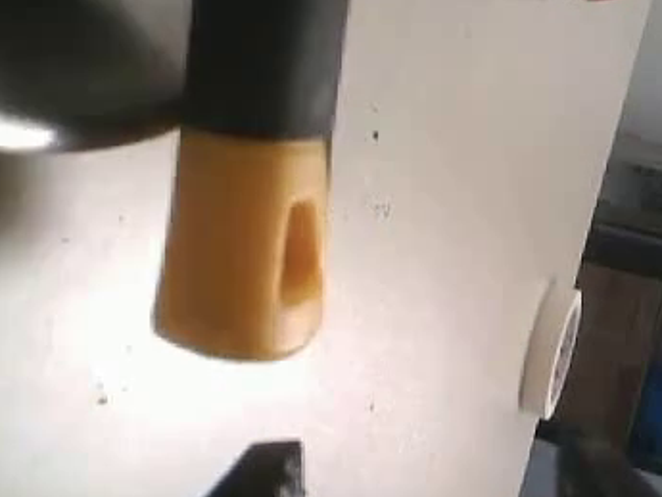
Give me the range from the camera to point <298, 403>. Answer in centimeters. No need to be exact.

Approximately 28 centimeters.

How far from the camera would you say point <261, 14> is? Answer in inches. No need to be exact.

It's 5 inches away.

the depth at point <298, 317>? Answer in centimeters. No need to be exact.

That's 13 centimeters.

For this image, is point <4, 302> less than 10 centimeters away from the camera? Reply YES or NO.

NO

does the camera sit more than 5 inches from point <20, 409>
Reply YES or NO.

YES

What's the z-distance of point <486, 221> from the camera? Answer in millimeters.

It's about 445 millimeters away.

